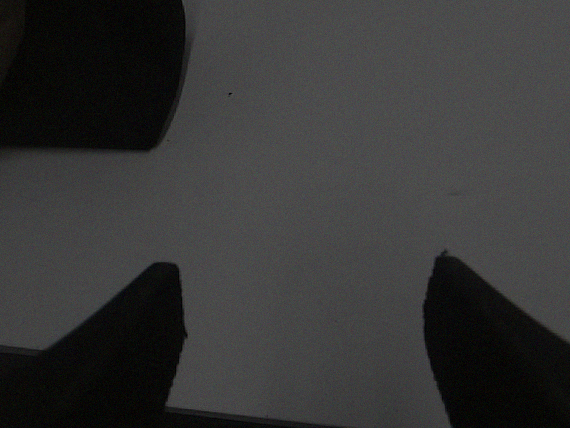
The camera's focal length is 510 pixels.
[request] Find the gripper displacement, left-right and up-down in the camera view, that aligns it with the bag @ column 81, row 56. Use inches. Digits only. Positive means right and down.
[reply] -6.0, -0.4
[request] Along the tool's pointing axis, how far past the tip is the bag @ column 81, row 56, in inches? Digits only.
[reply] 10.8
